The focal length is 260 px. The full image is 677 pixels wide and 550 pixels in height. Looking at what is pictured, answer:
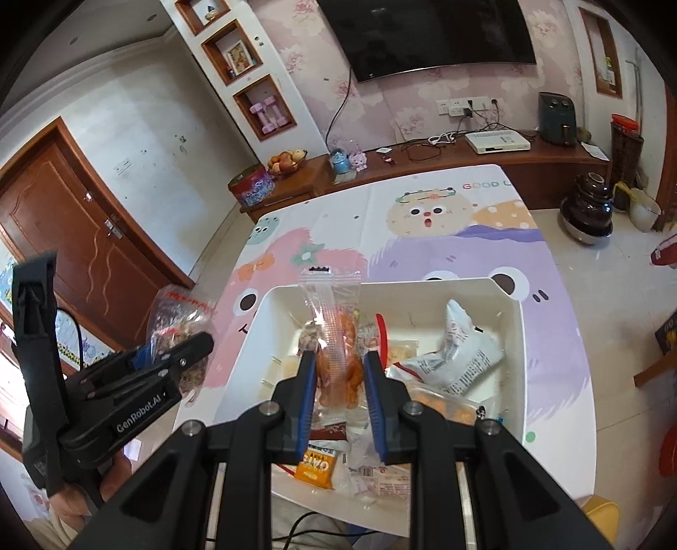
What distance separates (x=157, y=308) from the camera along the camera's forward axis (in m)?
0.175

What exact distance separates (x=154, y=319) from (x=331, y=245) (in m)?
0.383

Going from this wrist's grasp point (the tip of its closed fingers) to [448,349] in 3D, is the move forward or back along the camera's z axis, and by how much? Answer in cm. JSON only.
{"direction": "forward", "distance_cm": 10.4}

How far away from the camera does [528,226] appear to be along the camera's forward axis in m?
0.344

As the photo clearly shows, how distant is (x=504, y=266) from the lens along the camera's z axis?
326mm

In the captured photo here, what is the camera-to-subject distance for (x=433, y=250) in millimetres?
400

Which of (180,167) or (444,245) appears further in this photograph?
(180,167)

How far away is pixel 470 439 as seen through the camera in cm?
6.5

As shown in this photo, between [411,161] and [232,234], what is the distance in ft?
6.145

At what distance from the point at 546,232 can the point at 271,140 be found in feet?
5.654

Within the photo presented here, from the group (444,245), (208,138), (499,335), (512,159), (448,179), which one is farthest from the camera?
(208,138)

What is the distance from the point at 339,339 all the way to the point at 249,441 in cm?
7.2

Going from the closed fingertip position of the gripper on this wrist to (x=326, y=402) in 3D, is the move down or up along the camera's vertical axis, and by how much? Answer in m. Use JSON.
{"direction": "down", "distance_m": 0.019}

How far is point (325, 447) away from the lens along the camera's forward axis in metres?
0.252

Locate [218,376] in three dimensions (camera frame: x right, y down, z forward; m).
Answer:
(-0.219, 0.154, 0.415)

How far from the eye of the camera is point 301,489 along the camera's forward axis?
22.2cm

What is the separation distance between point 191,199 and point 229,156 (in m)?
0.812

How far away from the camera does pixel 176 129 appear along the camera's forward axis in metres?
1.832

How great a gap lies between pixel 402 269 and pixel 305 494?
0.341 meters

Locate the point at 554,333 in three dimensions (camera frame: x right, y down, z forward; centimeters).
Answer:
(26.9, 5.2, 23.8)

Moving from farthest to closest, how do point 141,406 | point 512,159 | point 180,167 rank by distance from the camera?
point 180,167, point 512,159, point 141,406

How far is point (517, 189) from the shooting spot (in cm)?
108.5

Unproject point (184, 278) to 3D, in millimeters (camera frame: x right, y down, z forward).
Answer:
(-1388, -115, 2013)

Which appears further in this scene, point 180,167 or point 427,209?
point 180,167

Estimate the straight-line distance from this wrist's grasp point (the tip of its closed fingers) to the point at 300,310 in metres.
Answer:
0.252

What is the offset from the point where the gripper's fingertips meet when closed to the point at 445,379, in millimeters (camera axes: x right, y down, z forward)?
(98, 46, 90)

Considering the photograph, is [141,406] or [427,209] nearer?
[141,406]
